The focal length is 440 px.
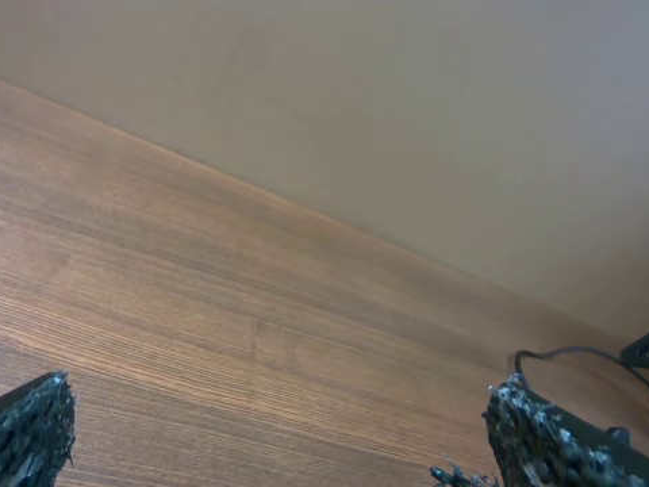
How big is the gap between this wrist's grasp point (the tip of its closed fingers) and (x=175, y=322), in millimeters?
261

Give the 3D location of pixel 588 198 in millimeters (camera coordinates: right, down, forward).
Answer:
(393, -68, 688)

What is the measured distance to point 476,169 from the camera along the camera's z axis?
25.32 inches

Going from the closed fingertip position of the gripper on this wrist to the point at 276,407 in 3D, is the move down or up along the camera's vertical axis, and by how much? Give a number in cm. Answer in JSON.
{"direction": "down", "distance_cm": 8.5}

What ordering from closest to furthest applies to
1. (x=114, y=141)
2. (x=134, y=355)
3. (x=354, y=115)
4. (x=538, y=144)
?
(x=134, y=355)
(x=114, y=141)
(x=354, y=115)
(x=538, y=144)

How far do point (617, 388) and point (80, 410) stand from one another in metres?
0.695

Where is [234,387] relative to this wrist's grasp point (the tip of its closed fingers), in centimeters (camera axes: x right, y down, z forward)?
(-5.6, 6.9, 21.5)

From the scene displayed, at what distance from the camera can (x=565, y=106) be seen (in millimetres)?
607

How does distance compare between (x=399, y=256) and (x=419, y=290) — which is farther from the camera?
(x=399, y=256)

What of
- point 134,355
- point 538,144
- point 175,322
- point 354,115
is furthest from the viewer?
point 538,144

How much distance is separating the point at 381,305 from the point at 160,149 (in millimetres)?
344

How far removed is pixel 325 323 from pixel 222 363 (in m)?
0.131

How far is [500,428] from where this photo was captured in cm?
9.5

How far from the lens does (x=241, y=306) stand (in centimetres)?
38.6

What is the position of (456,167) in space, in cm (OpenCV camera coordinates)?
(18.5, -10.8, 63.8)

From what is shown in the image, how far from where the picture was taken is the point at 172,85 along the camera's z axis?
1.761 feet

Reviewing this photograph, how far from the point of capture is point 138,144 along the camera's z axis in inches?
21.37

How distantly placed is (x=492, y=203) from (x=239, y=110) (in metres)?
0.394

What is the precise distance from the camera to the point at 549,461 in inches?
3.11

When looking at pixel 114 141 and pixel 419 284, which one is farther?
pixel 419 284

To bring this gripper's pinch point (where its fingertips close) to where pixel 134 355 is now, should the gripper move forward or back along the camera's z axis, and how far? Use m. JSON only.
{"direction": "forward", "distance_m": 0.194}

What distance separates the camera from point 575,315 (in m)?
0.817

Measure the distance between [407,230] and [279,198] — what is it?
8.16 inches

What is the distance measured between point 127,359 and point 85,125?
0.361 m

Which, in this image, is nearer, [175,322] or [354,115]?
[175,322]

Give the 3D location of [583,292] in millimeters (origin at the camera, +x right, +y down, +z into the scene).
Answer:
(443, 85, 789)

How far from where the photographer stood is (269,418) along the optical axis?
0.304 meters
